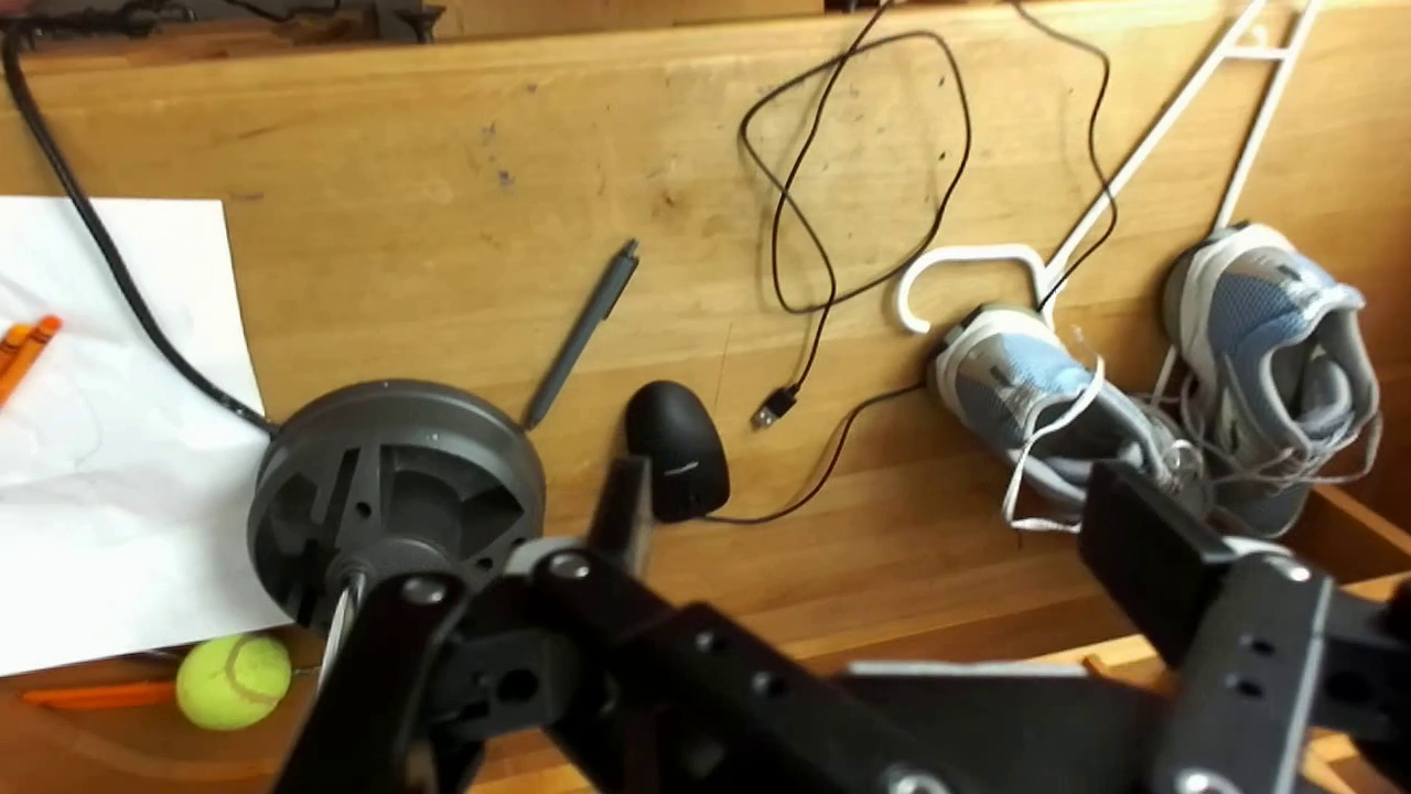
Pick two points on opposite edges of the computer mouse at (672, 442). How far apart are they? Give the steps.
Real span ≈ 10.2 cm
Edges: (645, 384), (707, 515)
Span in the image = √((707 − 645)² + (515 − 384)²) = 145 px
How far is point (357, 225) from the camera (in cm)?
43.9
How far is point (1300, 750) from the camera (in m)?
0.08
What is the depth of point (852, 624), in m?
0.67
